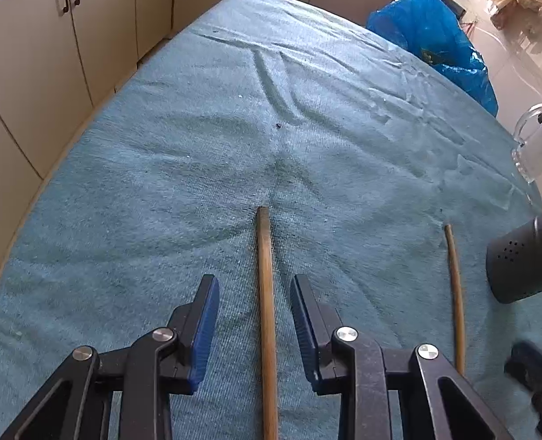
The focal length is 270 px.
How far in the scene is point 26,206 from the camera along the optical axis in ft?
2.250

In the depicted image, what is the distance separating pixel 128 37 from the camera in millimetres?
917

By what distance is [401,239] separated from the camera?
19.8 cm

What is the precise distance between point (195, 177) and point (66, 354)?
0.136 meters

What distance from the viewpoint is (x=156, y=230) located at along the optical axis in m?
0.148

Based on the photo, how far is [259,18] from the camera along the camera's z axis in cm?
29.1

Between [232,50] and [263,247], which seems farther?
[232,50]

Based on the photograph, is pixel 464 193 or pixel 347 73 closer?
pixel 464 193

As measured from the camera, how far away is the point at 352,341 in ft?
0.246

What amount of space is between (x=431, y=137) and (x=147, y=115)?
0.303 metres

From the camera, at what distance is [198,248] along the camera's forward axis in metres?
0.152

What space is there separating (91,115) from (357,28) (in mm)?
1094

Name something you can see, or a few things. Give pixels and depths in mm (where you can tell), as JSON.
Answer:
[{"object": "clear glass mug", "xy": [541, 145]}, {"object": "dark holder", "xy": [524, 266]}, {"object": "blue bag", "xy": [430, 36], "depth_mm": 529}, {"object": "blue cloth", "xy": [214, 127], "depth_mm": 191}]

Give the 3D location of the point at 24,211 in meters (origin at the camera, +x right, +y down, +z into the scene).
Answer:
(-0.876, -0.023, 0.676)

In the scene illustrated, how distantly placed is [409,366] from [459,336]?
16.8cm

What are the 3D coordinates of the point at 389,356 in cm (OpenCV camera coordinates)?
(3.8, 4.3, 7.2)

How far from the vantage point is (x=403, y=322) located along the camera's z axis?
170 millimetres

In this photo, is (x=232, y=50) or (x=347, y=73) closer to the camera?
(x=232, y=50)
